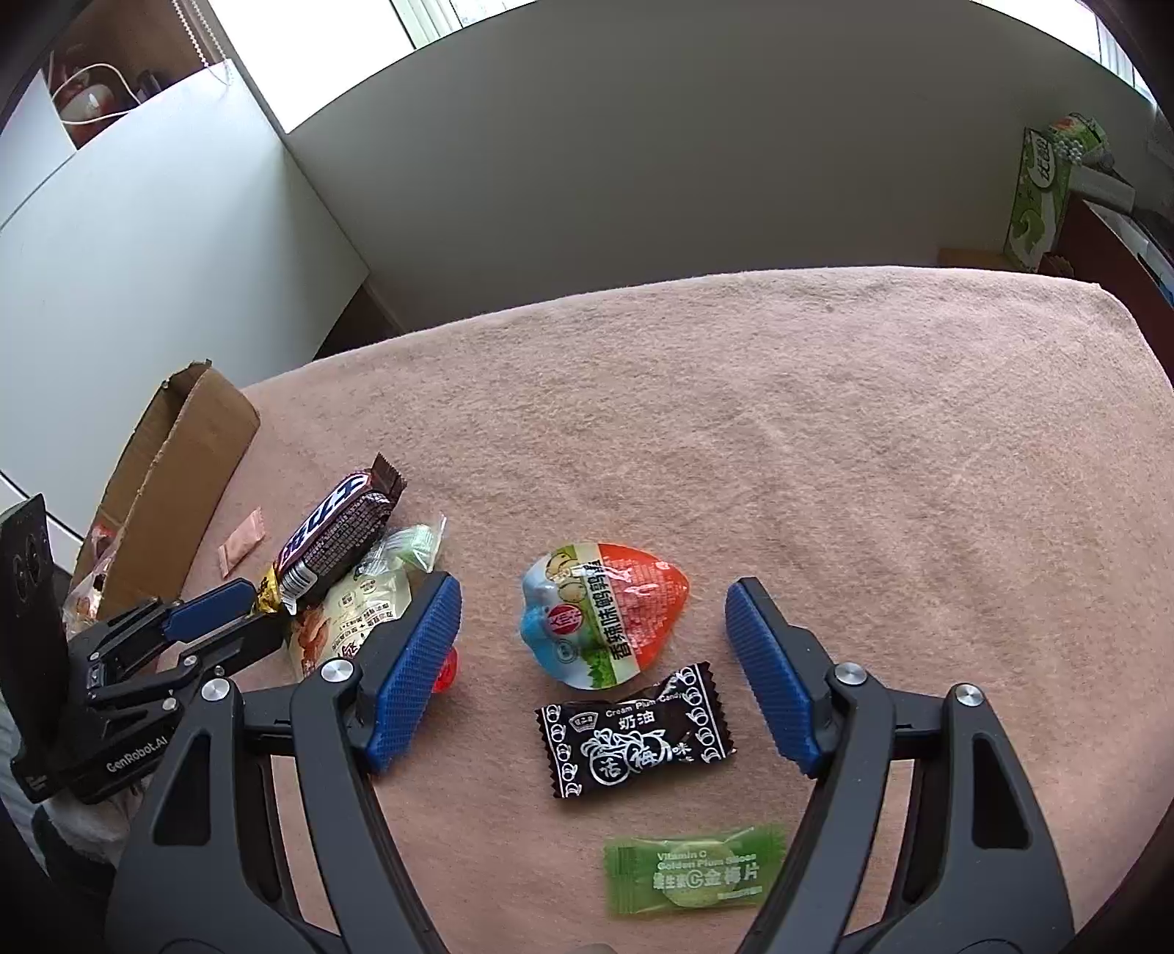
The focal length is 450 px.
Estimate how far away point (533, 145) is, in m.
0.488
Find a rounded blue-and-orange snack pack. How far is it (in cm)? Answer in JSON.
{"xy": [601, 613], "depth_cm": 11.5}
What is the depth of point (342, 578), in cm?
16.3
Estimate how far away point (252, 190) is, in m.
0.420
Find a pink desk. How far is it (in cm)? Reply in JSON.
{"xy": [843, 454], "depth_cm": 13.3}
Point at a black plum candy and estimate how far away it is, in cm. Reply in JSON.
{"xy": [635, 729], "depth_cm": 10.2}
